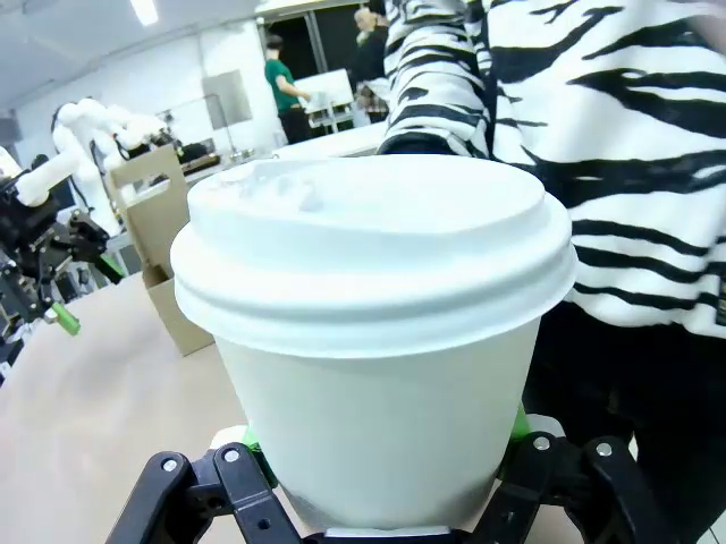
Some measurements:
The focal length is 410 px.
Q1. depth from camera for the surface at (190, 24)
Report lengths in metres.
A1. 4.618 metres

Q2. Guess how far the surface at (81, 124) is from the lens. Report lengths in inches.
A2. 63.7 inches

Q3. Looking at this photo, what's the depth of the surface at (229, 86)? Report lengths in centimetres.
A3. 535.3 centimetres

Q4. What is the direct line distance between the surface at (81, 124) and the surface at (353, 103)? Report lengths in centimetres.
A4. 351.5 centimetres

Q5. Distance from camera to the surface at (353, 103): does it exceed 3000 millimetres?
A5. yes

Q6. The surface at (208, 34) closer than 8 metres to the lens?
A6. yes

